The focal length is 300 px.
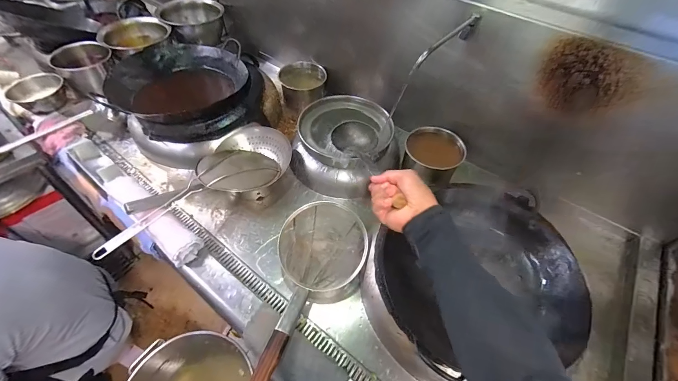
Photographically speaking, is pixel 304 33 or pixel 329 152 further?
pixel 304 33

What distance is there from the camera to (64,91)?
1086 millimetres

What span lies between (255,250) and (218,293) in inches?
6.38

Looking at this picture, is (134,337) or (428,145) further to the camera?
(134,337)

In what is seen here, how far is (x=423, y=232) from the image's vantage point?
43.8 centimetres

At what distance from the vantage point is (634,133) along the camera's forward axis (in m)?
0.928

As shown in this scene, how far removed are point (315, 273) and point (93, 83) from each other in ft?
3.543

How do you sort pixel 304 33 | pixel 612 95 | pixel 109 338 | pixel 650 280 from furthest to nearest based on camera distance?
pixel 304 33
pixel 109 338
pixel 650 280
pixel 612 95

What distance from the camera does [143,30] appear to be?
3.940 feet

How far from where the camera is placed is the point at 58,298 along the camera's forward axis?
0.807 m

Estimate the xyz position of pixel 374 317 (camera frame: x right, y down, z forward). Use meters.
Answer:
(0.085, 0.307, 0.722)

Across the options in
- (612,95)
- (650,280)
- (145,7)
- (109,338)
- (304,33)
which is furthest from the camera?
(145,7)

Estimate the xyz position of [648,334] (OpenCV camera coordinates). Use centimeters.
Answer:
(71.7, 33.5, 69.3)

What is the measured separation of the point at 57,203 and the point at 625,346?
1887 millimetres

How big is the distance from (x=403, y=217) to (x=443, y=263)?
9.0 cm

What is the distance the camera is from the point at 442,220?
43.5 centimetres

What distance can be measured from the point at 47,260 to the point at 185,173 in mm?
420

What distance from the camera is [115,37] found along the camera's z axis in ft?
3.852

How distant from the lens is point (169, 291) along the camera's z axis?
1.449m

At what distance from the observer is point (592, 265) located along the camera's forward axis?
0.927 meters

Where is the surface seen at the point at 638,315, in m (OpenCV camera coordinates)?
(0.746, 0.311, 0.744)

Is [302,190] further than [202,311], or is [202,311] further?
[202,311]

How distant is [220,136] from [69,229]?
0.927m
